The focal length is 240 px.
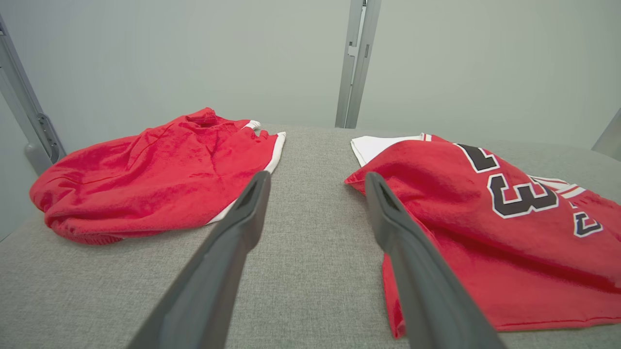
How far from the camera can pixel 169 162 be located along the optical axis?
304 millimetres

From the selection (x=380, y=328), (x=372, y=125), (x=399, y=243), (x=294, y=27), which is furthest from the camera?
(x=372, y=125)

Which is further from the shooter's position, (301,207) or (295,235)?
(301,207)

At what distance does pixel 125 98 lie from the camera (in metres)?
0.753

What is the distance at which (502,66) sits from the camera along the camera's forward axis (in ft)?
2.325

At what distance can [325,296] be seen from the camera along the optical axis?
19.3 centimetres

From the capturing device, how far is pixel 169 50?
0.679 metres

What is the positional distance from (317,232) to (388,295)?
0.278 ft

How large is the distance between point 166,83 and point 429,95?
837 mm

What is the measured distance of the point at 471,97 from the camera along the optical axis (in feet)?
2.493

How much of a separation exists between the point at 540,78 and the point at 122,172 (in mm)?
1108

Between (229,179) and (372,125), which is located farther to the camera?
(372,125)

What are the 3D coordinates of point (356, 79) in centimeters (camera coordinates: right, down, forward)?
(14.3, -26.9, 73.0)

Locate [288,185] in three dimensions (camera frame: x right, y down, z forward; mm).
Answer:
(-27, 24, 297)

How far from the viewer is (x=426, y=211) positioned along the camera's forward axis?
9.17 inches

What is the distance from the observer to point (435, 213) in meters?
0.229

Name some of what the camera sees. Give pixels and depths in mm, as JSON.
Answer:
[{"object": "jersey", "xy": [485, 228], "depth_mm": 215}]

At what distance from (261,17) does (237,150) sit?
0.480m
